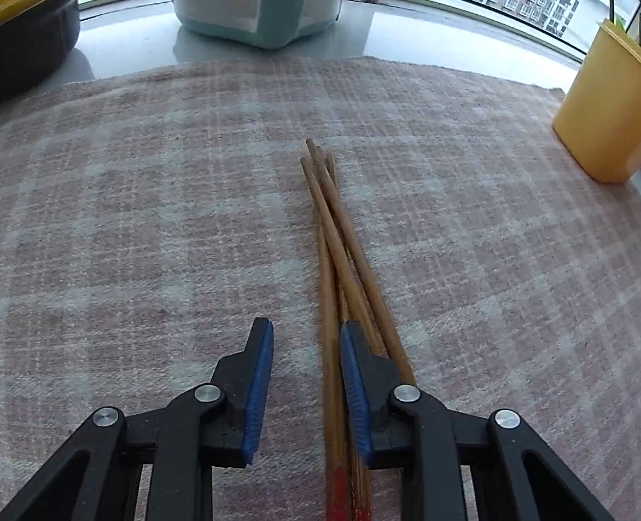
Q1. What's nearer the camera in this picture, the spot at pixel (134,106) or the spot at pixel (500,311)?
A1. the spot at pixel (500,311)

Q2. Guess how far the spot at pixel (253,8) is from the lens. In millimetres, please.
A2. approx. 199 mm

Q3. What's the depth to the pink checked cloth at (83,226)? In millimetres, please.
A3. approx. 137 mm

